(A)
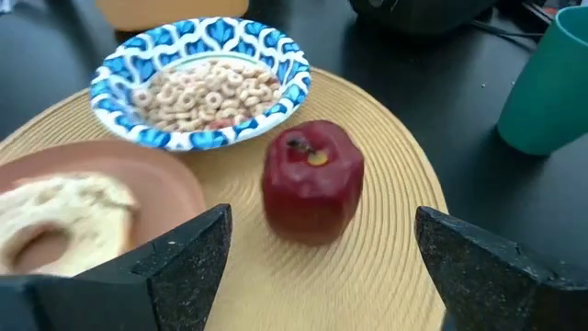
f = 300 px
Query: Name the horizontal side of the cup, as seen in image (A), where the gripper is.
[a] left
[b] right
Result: a
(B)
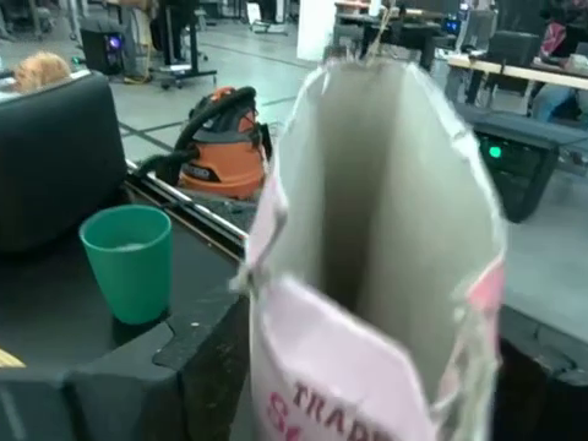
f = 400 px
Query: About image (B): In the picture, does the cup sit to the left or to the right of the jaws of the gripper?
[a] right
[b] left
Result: b
